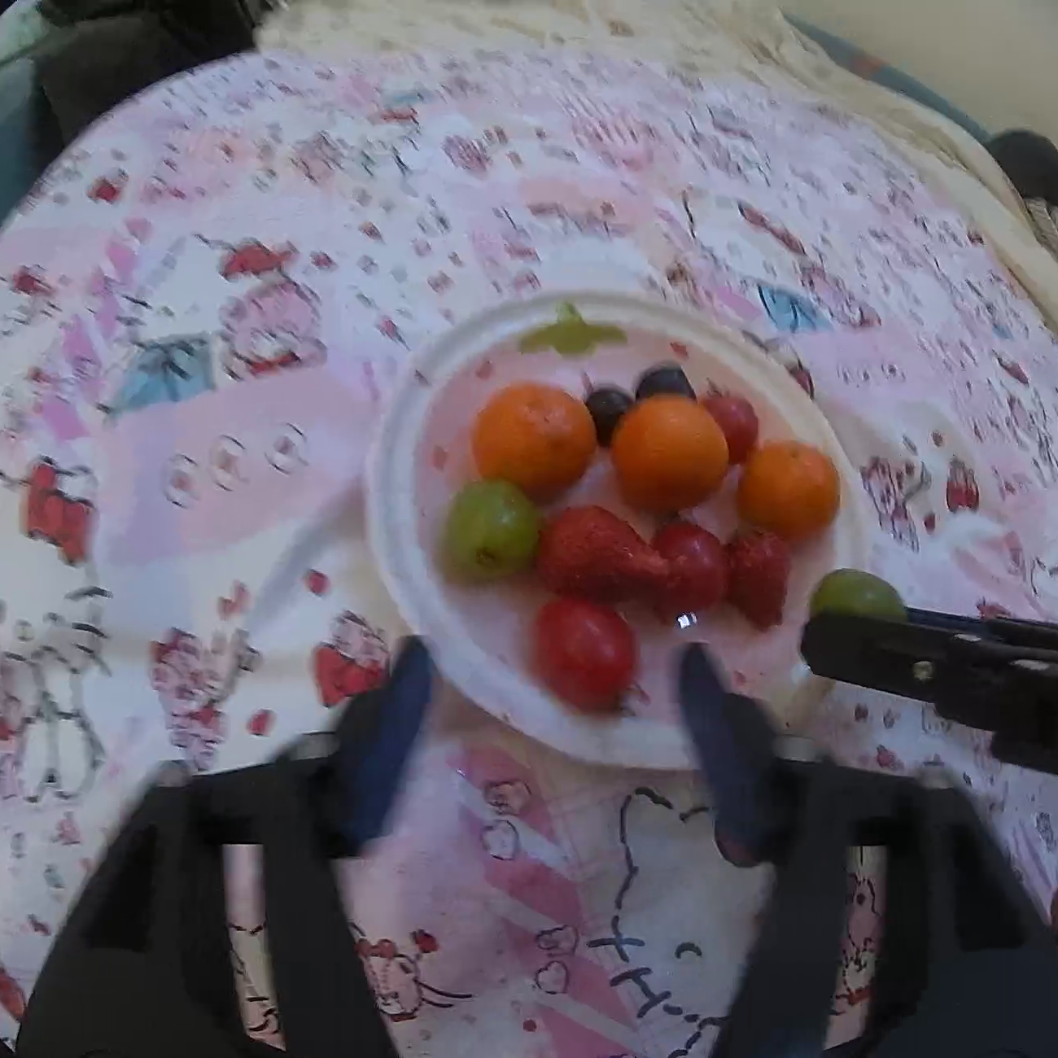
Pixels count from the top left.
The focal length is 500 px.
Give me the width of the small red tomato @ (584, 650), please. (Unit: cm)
3.3 cm

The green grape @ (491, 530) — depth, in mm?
153 mm

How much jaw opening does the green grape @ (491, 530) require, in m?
0.030 m

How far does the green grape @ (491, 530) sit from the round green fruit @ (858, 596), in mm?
114 mm

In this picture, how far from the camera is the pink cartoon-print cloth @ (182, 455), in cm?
14.7 cm

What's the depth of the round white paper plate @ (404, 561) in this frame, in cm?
14.6 cm

